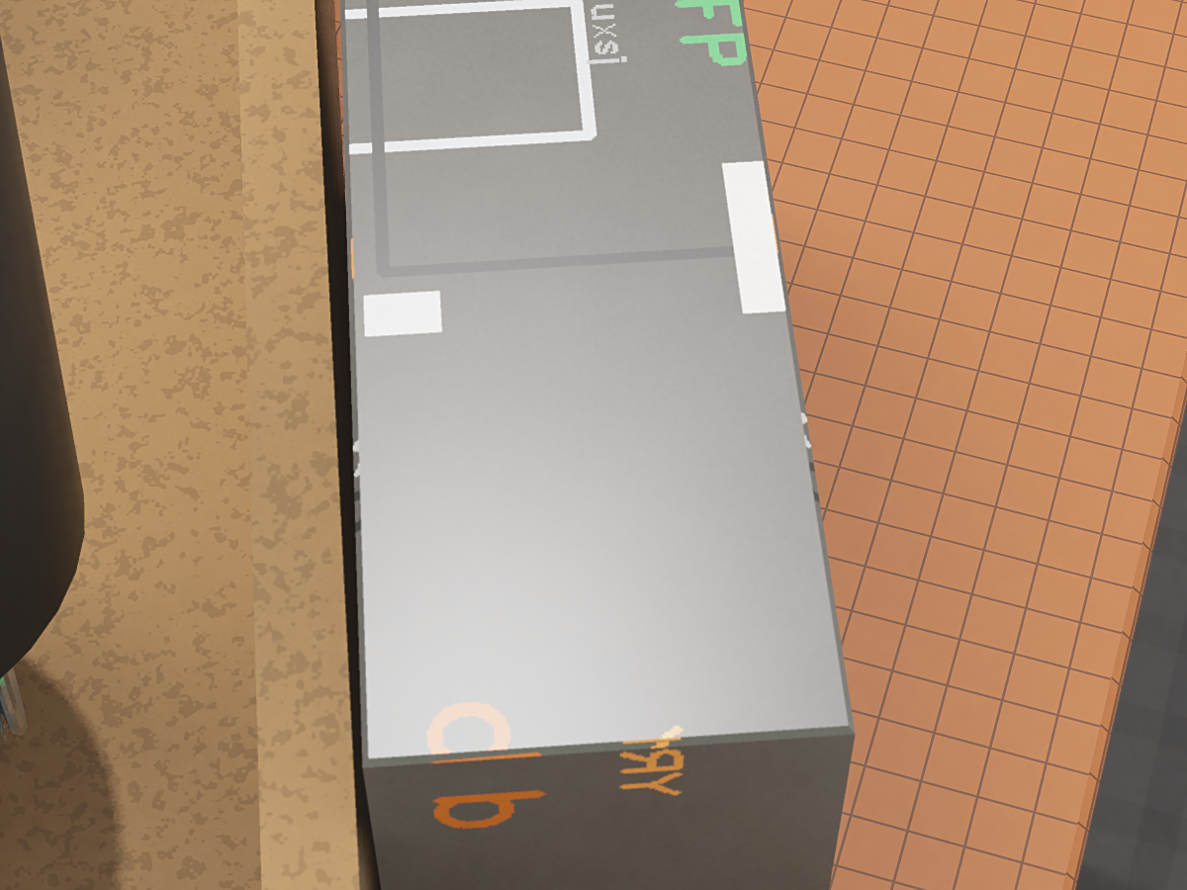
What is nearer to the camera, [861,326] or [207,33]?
[861,326]

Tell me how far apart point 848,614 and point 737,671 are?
117 millimetres

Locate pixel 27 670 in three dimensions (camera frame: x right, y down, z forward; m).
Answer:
(-0.091, 0.036, 0.419)

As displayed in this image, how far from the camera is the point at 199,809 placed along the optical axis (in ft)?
1.328

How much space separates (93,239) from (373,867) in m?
0.155

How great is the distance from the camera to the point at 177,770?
1.341ft

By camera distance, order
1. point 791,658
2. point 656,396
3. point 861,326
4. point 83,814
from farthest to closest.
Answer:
point 861,326
point 83,814
point 656,396
point 791,658

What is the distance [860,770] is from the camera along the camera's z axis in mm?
415

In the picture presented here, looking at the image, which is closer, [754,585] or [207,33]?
[754,585]

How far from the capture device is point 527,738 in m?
0.312

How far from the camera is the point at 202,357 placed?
1.493 feet

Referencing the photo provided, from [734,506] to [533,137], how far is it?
0.068m

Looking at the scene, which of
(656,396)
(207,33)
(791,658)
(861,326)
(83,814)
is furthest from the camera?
(207,33)

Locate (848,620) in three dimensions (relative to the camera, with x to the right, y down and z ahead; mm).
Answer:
(42, 29, 431)

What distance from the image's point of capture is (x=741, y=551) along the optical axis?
0.327m

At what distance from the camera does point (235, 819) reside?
1.325ft

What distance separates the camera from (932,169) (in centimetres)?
48.7

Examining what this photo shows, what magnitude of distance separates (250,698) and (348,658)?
80 mm

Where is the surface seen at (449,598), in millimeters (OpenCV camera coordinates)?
(-18, 19, 323)

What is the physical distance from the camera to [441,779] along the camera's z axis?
314 mm

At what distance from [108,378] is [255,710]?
0.238 feet
